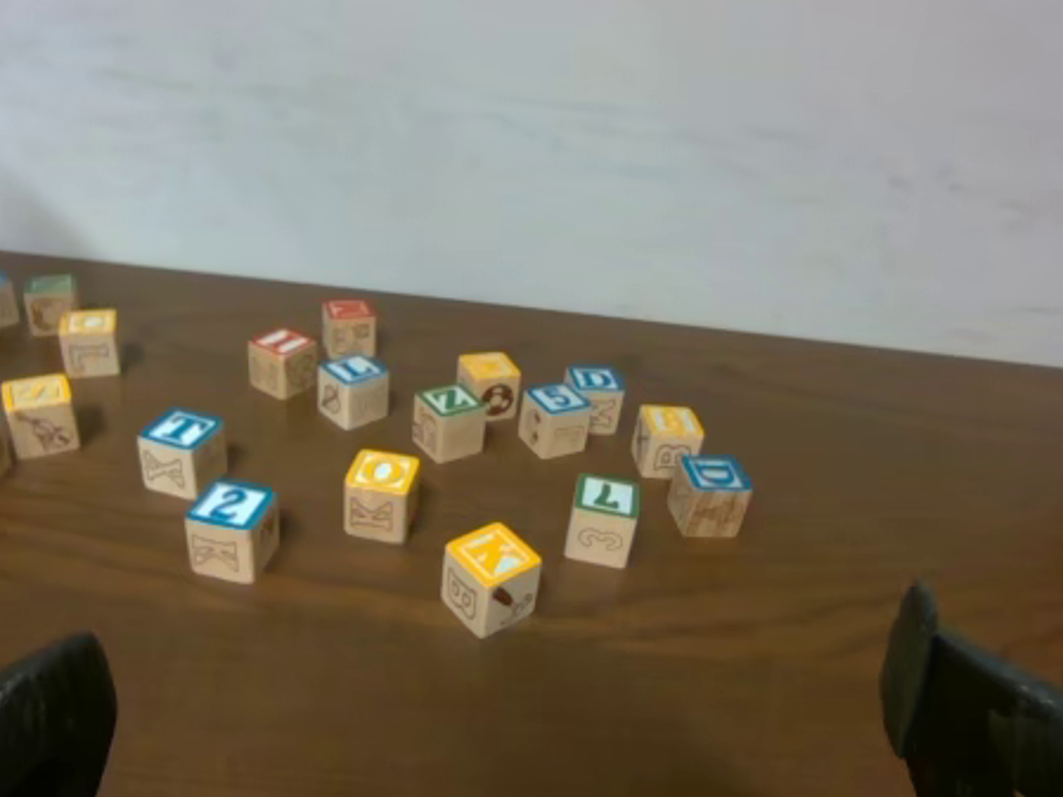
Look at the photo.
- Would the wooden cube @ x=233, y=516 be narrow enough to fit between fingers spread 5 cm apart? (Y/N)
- Y.
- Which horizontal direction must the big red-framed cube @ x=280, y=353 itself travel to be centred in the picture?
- Right.
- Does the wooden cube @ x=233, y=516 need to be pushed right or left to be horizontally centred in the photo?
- Right.
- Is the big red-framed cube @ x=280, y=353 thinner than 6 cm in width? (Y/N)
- Y.
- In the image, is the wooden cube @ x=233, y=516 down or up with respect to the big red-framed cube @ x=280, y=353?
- Down.
